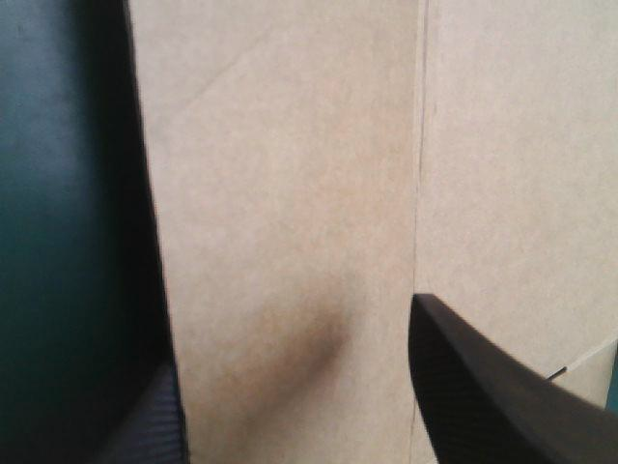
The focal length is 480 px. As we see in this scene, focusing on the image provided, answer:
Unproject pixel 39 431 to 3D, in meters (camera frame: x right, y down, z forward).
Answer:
(-0.038, 0.032, 0.068)

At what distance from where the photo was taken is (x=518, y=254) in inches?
8.00

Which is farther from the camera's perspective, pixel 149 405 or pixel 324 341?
pixel 324 341

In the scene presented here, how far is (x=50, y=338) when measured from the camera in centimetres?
9.9

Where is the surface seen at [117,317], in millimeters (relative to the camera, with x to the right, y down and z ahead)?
(-42, 24, 107)

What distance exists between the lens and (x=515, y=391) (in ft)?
0.245

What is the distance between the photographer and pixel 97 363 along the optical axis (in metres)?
0.106

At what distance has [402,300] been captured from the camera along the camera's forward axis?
6.14 inches

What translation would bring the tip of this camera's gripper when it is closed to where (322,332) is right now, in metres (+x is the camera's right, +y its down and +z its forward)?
(0.003, 0.003, 0.012)

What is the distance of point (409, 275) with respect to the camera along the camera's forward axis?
15.7cm

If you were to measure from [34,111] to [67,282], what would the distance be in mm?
35

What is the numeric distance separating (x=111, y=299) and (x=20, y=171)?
0.105ft

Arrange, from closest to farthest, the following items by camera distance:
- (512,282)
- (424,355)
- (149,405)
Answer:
(149,405) → (424,355) → (512,282)

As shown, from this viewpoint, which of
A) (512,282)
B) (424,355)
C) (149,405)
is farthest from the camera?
(512,282)

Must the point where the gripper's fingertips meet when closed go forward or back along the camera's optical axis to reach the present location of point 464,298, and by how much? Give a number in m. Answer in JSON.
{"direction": "forward", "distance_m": 0.064}

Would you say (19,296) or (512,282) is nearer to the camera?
(19,296)

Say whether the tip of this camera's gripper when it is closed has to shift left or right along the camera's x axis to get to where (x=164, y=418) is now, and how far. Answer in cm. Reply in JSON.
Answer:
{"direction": "left", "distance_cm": 2.6}

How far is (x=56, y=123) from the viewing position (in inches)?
3.72

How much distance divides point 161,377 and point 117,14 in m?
0.069

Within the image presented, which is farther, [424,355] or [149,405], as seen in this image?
[424,355]

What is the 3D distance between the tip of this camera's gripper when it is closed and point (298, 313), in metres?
0.007

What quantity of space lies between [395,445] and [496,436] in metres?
0.113

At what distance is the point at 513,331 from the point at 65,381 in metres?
0.183

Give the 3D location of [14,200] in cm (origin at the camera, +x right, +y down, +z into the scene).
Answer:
(-5.6, -0.1, 9.3)

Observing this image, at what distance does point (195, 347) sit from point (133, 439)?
0.107 feet

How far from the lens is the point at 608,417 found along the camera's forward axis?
0.067 m

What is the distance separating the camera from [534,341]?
0.755 ft
